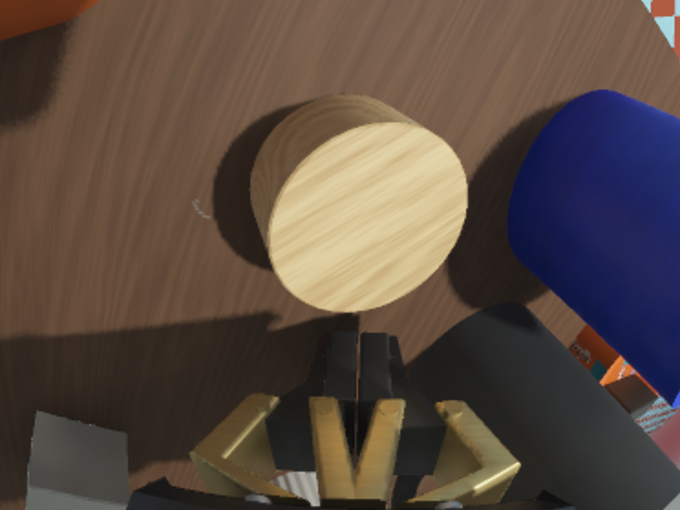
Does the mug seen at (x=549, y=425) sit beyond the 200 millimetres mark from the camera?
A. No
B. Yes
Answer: A
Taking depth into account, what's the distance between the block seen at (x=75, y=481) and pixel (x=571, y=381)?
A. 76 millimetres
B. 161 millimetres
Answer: B
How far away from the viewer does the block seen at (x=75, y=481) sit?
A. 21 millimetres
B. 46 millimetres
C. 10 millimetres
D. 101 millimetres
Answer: D
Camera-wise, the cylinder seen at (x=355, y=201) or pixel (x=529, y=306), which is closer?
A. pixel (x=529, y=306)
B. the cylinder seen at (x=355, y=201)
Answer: B
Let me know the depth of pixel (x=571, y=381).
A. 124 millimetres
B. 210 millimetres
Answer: A
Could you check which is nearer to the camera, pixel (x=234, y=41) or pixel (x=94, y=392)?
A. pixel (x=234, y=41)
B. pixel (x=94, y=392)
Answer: A
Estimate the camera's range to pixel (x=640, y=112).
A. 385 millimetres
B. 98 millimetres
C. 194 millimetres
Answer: B
